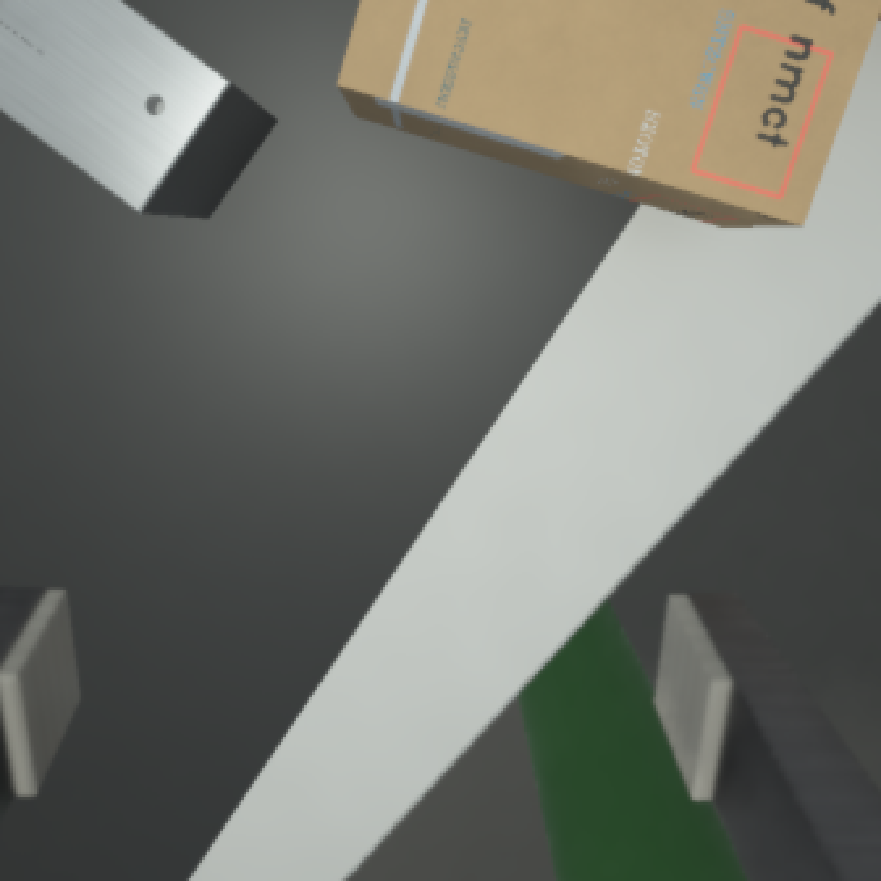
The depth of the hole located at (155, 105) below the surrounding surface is 0.8 centimeters.
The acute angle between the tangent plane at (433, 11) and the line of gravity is 90°.
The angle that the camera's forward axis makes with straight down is 13°.
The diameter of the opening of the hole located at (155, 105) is 0.4 centimeters.
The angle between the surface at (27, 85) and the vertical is 90°.
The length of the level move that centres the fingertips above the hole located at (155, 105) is 9.1 centimeters.
